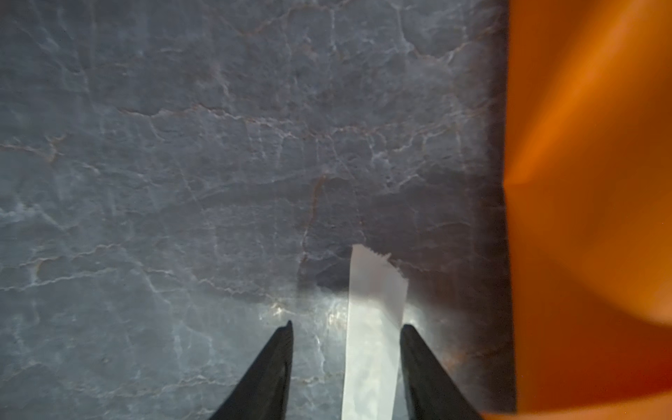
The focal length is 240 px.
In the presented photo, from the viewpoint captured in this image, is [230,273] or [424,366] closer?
[424,366]

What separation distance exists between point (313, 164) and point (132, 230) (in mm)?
84

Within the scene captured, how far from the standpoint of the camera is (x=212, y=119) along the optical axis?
0.304 feet

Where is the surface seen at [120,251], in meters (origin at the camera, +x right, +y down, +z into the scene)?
(-0.098, 0.019, 0.105)

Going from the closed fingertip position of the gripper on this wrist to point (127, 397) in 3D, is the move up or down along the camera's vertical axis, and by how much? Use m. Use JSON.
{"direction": "down", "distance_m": 0.041}

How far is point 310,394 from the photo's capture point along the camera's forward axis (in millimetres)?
119

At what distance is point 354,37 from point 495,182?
0.249 feet

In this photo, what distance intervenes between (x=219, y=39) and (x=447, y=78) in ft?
0.279

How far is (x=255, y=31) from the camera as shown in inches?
3.38

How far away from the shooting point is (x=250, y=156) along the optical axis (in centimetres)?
9.5

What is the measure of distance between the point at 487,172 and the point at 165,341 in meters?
0.162

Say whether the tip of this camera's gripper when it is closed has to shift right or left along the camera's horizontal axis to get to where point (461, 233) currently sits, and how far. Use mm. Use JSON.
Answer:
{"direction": "right", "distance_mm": 52}

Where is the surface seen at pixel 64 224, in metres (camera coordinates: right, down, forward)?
(-0.120, 0.007, 0.103)

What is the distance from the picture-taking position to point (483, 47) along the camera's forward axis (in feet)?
0.280

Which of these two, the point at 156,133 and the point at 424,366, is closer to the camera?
the point at 424,366

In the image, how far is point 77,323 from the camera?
113mm

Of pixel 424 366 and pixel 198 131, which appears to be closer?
pixel 424 366

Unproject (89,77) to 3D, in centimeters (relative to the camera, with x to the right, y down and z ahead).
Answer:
(-9.6, -4.6, 9.0)

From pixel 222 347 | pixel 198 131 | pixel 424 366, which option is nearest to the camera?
pixel 424 366

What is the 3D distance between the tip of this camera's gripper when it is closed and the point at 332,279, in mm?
24

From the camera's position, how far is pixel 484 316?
0.108 metres

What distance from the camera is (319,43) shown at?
86 mm

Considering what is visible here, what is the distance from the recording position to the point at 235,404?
5.9 cm

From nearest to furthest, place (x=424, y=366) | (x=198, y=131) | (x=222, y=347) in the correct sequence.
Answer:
(x=424, y=366), (x=198, y=131), (x=222, y=347)

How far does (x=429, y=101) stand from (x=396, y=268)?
0.065 m

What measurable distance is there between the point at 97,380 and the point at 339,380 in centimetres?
12.3

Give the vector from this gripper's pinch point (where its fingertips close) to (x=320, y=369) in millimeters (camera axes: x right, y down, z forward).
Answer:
(-9, 24, 22)
